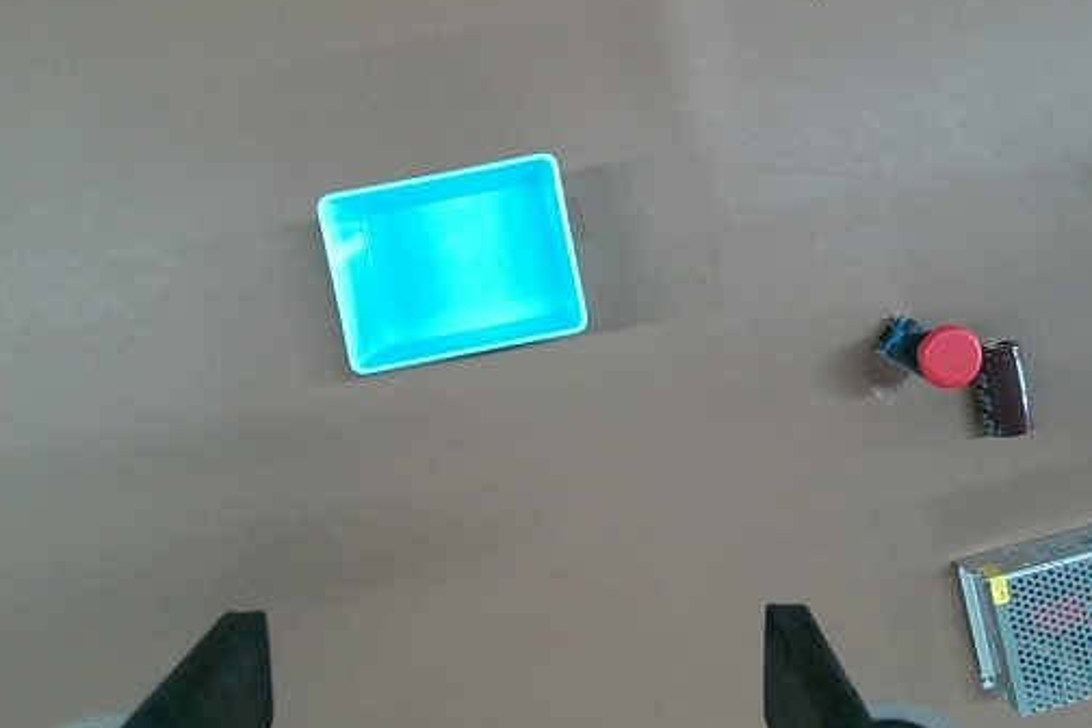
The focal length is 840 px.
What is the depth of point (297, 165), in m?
0.559
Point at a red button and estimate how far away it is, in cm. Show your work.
Location: (950, 349)
Edge pixels: (927, 379), (973, 333)
Span in the image = sqrt((973 - 927)^2 + (379 - 333)^2) = 65 px
Real span: about 3.9 cm
Distance from the camera = focal length * real span / span in the image = 840 * 3.9 / 65 = 50.4 cm
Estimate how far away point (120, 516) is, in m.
0.569
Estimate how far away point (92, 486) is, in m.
0.567
